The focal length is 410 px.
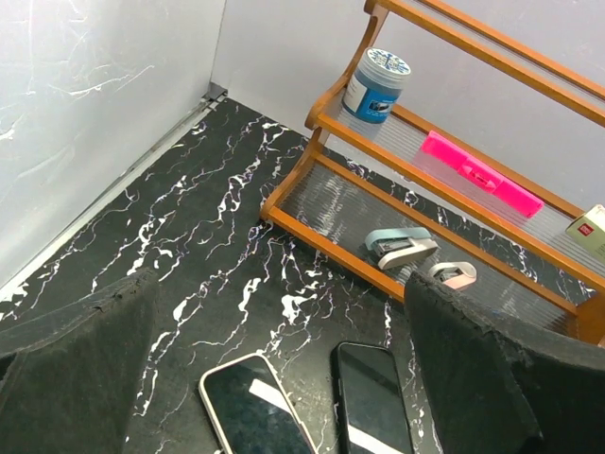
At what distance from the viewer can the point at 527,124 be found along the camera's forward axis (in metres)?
0.635

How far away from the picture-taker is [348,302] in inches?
20.53

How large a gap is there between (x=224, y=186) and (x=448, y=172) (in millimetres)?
299

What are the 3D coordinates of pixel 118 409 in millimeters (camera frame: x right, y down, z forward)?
(-52, 51, 112)

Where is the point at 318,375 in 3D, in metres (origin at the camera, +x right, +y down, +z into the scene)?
(0.017, 0.161, 0.440)

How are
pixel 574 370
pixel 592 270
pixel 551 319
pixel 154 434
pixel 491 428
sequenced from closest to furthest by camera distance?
pixel 574 370, pixel 491 428, pixel 154 434, pixel 592 270, pixel 551 319

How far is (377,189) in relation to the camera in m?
0.664

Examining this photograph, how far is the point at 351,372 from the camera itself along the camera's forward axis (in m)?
0.445

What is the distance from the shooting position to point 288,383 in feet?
1.388

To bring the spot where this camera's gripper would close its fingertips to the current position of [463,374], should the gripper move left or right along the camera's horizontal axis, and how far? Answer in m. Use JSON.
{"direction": "right", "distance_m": 0.048}

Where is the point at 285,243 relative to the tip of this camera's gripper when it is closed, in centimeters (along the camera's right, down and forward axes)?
(-1.5, 0.3, 40.1)

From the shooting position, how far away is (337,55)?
655mm

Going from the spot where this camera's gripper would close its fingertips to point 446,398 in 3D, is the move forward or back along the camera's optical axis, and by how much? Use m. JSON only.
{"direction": "back", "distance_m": 0.037}

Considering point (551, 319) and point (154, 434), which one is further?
point (551, 319)

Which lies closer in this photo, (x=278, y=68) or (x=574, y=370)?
(x=574, y=370)

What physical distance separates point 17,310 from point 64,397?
369 mm

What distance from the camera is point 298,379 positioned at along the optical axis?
1.411 feet

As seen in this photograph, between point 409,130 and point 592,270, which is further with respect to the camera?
point 409,130

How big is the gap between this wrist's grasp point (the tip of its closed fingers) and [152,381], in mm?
294

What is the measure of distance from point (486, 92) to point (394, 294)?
345mm

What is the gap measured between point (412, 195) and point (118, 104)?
49.2cm

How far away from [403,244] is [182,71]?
0.414 m

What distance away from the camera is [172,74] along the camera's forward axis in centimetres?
58.5

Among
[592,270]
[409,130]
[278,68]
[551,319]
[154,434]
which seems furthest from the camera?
[278,68]

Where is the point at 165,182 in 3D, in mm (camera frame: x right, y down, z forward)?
(-186, -61, 550)

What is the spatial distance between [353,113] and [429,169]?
119 millimetres

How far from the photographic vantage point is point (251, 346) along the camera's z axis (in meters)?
0.436
